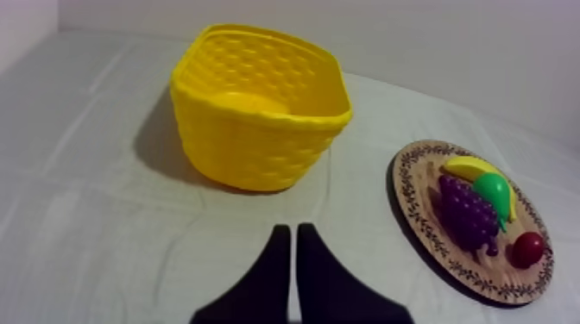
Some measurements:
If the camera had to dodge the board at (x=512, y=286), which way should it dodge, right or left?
Left

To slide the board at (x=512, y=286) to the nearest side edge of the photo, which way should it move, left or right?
Right

